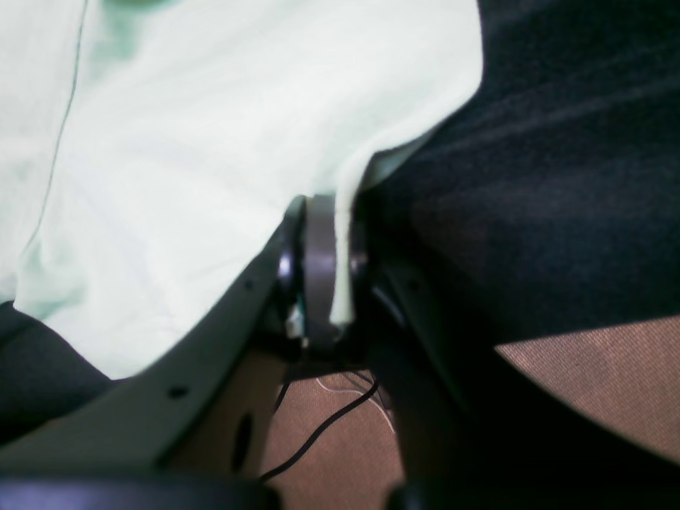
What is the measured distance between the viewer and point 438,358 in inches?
2.55

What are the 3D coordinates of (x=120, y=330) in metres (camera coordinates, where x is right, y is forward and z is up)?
(-0.093, 0.162, -0.032)

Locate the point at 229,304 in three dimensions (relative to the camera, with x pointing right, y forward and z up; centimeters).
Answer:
(-2.2, 7.8, -1.0)

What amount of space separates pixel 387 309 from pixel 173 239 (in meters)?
0.08

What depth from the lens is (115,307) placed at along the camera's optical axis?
16.0 centimetres

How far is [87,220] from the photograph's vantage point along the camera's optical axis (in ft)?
0.50

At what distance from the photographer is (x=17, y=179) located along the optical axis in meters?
0.16

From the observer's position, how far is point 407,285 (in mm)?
83

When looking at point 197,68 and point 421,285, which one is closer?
point 421,285

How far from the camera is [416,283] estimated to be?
0.08 metres

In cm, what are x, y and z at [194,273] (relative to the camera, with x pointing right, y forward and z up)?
(-5.0, 13.2, -0.6)

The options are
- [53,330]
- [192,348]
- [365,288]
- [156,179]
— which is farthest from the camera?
[53,330]

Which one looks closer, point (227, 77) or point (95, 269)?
point (227, 77)

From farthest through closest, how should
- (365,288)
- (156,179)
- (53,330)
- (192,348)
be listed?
1. (53,330)
2. (156,179)
3. (365,288)
4. (192,348)

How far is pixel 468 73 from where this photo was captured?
99 millimetres

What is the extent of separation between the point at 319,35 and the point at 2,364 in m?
0.23

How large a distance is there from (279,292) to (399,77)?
0.06 meters

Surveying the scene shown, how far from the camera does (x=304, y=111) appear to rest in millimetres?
106

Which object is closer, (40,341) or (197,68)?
(197,68)

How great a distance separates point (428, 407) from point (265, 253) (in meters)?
0.05

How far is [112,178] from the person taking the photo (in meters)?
0.14

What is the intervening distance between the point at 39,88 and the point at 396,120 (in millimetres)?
132

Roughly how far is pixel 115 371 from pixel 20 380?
72 mm
